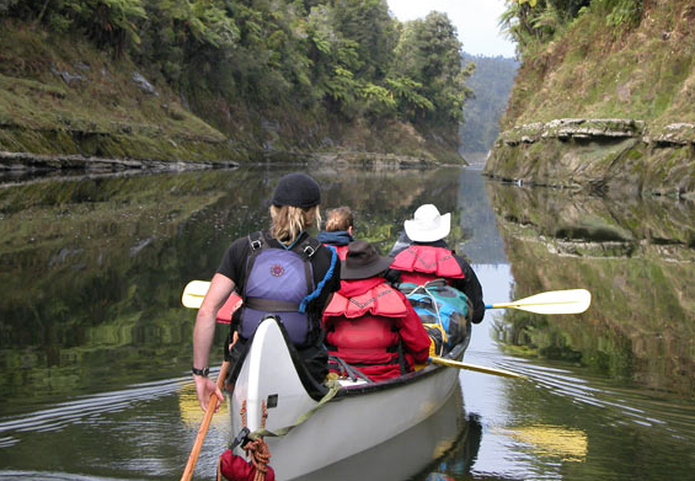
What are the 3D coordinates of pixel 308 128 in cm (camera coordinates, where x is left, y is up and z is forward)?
(357, 1015, 7057)

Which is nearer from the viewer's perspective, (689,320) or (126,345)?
(126,345)

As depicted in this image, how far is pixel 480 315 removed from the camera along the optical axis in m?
7.79

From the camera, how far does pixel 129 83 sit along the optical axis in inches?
1669

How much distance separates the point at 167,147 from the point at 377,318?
3671 centimetres

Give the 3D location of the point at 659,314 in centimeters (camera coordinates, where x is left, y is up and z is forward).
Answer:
(-407, -96, 1019)

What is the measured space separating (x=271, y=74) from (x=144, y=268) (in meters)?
50.8

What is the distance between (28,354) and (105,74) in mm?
35268

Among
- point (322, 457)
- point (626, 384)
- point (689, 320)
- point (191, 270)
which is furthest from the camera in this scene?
point (191, 270)

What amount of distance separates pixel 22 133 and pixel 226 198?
9.63 metres

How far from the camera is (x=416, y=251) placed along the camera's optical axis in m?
7.49

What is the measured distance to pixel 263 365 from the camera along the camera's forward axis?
4269 millimetres

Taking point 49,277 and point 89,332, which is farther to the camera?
point 49,277

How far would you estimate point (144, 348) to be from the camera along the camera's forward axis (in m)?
7.91

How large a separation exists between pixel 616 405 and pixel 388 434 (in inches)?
89.1

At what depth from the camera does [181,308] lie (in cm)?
989

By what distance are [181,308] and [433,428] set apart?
455 cm

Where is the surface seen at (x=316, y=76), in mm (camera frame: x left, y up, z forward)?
(2936, 15615, 74307)

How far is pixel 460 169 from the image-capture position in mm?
78623

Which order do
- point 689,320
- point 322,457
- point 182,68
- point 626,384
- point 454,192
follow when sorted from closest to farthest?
point 322,457 < point 626,384 < point 689,320 < point 454,192 < point 182,68

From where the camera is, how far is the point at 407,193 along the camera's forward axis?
103ft

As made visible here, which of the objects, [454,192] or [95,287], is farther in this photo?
[454,192]

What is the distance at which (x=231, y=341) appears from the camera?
16.8ft
